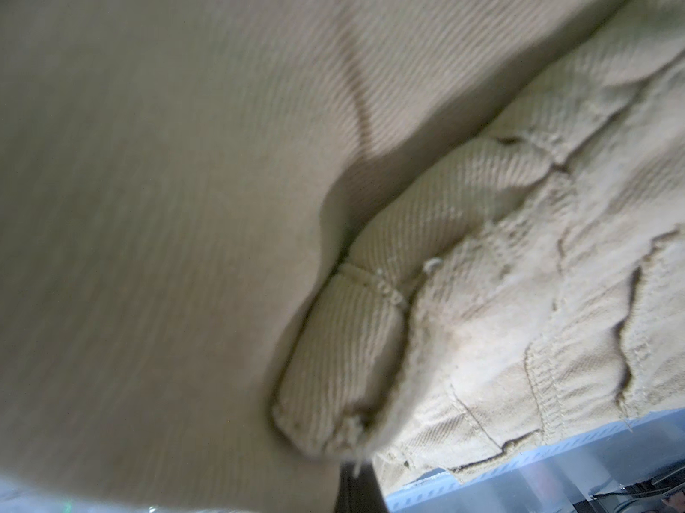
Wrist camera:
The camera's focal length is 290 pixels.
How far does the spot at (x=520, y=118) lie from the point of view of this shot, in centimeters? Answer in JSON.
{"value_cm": 6.6}
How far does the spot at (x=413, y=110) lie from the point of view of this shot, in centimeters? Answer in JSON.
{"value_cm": 6.5}
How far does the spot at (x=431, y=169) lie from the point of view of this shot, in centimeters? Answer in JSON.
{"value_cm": 6.9}
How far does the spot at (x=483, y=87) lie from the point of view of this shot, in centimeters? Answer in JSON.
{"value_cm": 6.7}
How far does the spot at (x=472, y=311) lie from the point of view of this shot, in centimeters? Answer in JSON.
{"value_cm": 7.6}
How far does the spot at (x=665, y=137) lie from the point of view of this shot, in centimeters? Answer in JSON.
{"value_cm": 7.0}
